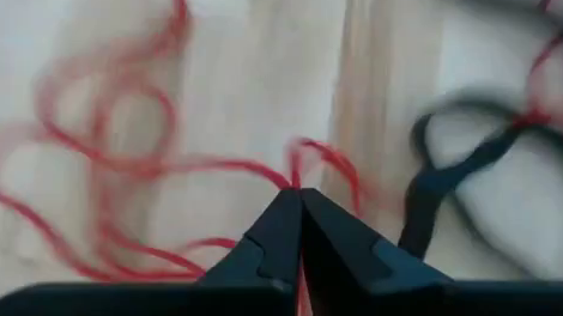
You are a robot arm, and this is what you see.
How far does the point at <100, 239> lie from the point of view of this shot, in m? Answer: 0.161 m.
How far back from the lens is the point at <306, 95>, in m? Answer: 0.169 m.
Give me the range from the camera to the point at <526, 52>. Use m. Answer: 0.171 m.
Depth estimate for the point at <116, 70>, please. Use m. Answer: 0.170 m.
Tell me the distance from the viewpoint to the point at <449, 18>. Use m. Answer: 0.174 m.
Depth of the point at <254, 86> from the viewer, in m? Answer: 0.169 m.
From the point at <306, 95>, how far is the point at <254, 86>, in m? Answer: 0.023 m.
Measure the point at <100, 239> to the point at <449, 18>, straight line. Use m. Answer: 0.180 m.
